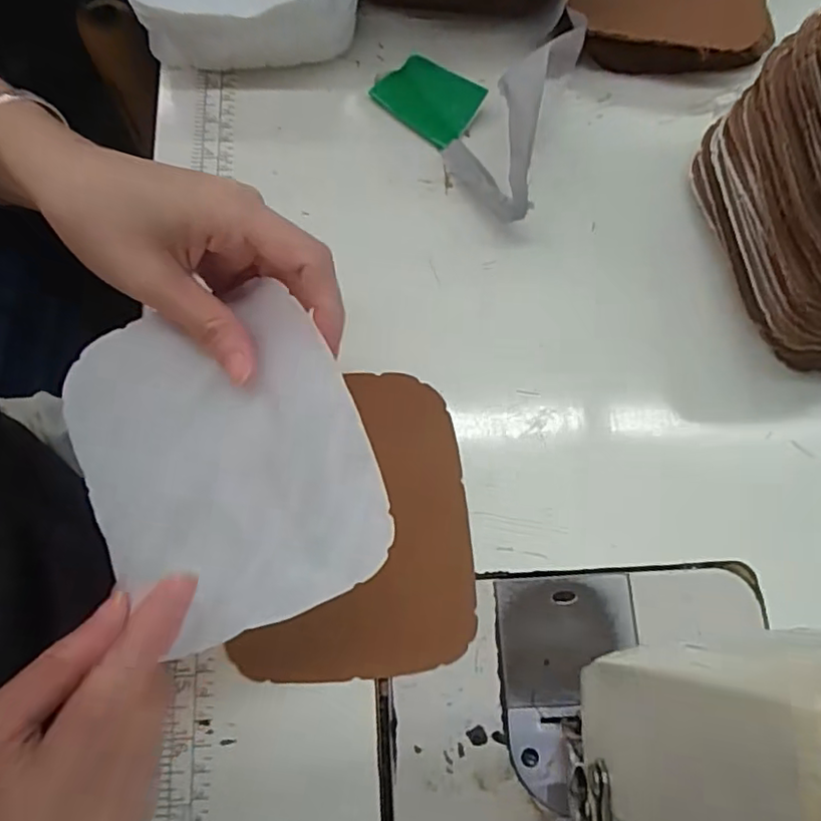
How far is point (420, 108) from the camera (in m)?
0.36
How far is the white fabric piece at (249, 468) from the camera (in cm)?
24.2
